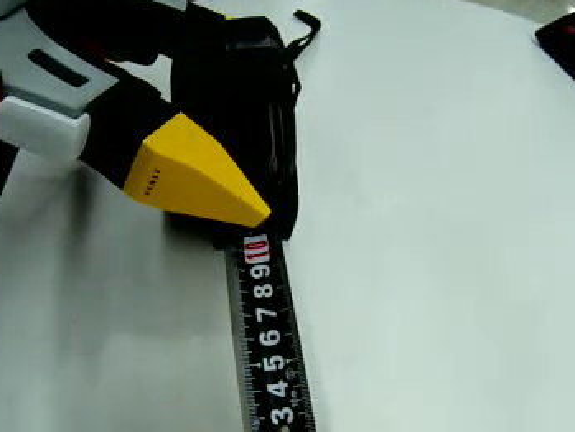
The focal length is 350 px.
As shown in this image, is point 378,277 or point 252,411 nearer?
point 252,411

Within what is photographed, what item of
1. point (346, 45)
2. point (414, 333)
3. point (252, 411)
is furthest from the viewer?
point (346, 45)

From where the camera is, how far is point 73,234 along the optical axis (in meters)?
0.18

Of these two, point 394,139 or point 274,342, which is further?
point 394,139

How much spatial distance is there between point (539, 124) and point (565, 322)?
0.537 ft

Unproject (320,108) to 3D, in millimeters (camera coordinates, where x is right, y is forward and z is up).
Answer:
(20, 215, 70)

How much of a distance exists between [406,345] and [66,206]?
8.29 inches

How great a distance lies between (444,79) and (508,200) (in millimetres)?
116

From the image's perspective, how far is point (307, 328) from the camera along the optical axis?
139 millimetres

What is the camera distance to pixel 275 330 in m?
0.12

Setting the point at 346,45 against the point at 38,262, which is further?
the point at 346,45

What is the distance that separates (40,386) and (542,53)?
54.4 centimetres

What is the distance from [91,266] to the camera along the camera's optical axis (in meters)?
0.17

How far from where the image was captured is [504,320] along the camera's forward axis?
0.446ft

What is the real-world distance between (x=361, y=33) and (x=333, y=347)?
0.27 m

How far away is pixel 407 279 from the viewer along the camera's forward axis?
0.15 meters

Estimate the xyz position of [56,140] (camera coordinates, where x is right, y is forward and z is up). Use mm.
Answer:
(-75, 97, 30)

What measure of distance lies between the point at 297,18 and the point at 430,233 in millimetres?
263

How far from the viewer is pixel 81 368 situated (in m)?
0.13

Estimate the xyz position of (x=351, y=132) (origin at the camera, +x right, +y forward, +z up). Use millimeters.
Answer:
(37, 202, 51)

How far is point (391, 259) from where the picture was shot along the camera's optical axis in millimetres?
156

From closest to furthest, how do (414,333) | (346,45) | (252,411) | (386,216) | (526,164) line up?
1. (252,411)
2. (414,333)
3. (386,216)
4. (526,164)
5. (346,45)

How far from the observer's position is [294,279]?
0.497 ft
